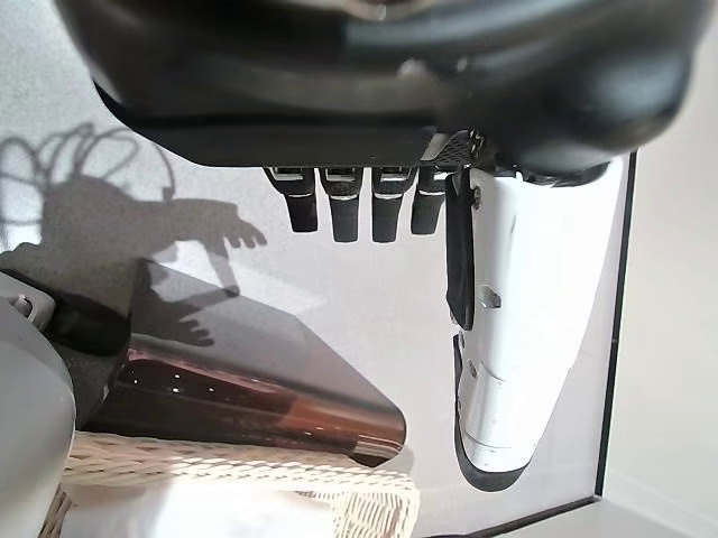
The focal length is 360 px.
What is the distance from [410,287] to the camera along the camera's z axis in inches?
29.77

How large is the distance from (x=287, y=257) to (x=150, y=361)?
39.6 centimetres

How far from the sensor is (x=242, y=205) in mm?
576

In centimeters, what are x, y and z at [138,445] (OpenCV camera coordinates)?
(-12.9, 10.3, 20.7)

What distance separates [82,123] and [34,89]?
2.29 inches

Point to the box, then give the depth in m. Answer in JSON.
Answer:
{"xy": [246, 392], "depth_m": 0.264}

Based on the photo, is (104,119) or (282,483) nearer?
(282,483)

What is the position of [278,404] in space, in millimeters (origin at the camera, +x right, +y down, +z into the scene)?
(-67, 106, 277)

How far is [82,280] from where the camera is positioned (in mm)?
476

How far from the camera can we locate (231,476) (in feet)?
0.715

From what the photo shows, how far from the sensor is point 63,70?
0.455 metres

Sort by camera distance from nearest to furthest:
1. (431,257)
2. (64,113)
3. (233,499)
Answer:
(233,499) < (64,113) < (431,257)

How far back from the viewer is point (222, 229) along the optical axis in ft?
1.846

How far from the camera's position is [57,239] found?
461mm

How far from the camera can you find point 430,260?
78.1 centimetres

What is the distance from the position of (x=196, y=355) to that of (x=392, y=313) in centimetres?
50.8

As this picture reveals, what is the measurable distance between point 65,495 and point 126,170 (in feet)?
1.420

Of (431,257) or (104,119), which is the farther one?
(431,257)
